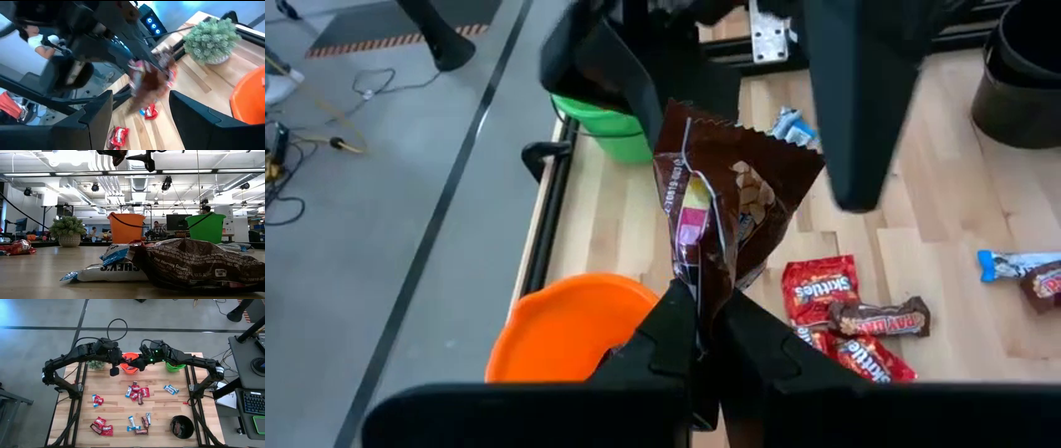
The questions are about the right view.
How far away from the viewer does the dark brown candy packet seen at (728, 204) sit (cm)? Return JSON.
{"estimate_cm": 9.3}
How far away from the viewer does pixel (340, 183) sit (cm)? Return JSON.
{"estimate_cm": 205.9}
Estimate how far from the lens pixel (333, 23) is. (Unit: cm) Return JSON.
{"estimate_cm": 297.9}
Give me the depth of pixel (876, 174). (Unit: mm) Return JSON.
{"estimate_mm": 86}
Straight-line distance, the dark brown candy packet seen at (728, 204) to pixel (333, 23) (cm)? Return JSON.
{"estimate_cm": 410.7}
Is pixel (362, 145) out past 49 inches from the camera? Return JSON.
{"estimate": true}
